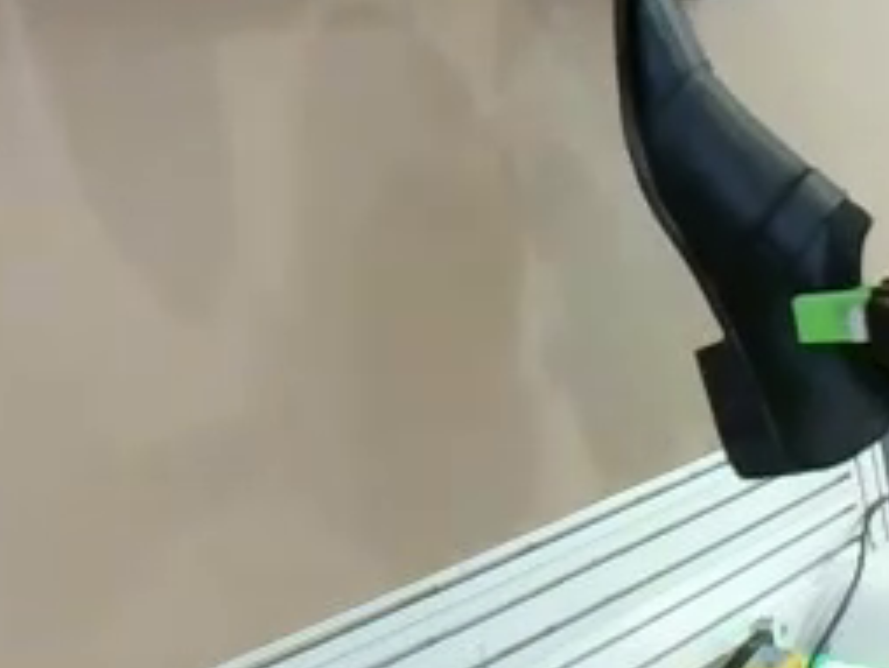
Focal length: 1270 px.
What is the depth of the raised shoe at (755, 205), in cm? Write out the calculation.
Real size: about 8.8 cm
Edges: (665, 234), (832, 181)
Size in the image = sqrt((832 - 665)^2 + (234 - 181)^2) = 175 px
Distance from the camera = focal length * real size / size in the image = 1270 * 8.8 / 175 = 63.9 cm
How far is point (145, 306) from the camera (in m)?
0.529
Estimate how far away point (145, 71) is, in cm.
52.7
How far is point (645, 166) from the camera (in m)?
0.615
